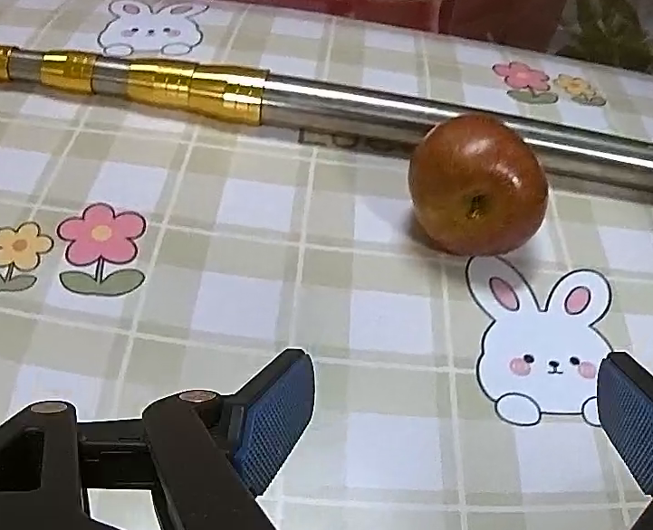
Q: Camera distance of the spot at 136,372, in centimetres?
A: 26.9 centimetres
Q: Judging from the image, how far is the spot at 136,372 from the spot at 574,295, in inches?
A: 8.4 inches
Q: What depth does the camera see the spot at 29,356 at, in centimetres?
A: 26.4 centimetres
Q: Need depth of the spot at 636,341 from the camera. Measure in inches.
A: 12.0 inches
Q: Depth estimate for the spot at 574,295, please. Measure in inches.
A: 12.8 inches
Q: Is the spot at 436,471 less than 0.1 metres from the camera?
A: No
